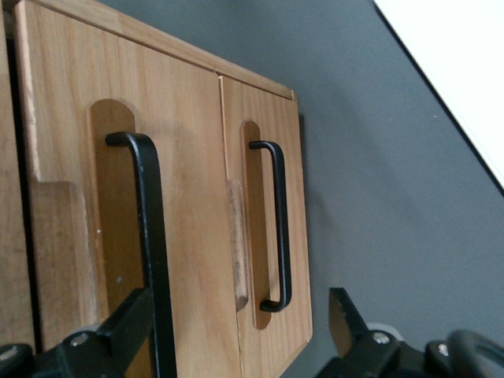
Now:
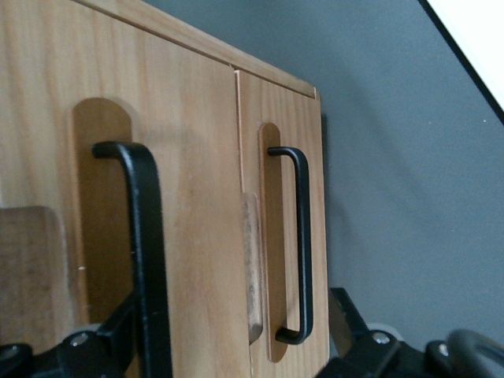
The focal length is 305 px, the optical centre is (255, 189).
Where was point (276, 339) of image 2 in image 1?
[260, 308]
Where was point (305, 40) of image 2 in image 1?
[283, 48]
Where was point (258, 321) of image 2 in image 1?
[244, 293]
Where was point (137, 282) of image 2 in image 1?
[145, 238]
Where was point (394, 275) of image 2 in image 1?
[367, 255]
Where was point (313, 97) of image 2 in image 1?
[290, 98]
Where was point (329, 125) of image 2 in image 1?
[306, 124]
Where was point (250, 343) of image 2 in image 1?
[237, 311]
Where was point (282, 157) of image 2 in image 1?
[262, 150]
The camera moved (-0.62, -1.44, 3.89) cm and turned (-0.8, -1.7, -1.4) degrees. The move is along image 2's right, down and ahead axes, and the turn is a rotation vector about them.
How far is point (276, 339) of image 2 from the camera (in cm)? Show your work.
Match in image 1: (260, 308)
Lens distortion: small
Corrected for the turn = (260, 308) rotated by (0.8, 1.7, 1.4) degrees = (266, 303)
Shift in y = 303 - 339 = -36 px
Pixels from centre = 303 - 189 = 114 px
Depth = (focal length × move down - pixels from centre × move ahead) / shift = (305 × (-1.44) - 114 × 3.89) / (-36) = (-439.2 - 443.46) / (-36) = -882.66 / (-36) = 24.5 cm
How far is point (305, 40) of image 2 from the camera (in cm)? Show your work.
Match in image 1: (283, 48)
Lens distortion: small
Corrected for the turn = (283, 48) rotated by (0.8, 1.7, 1.4) degrees = (296, 43)
Shift in x = 296 - 305 = -9 px, too small to triangulate
Estimated depth ≈ 37.0 cm
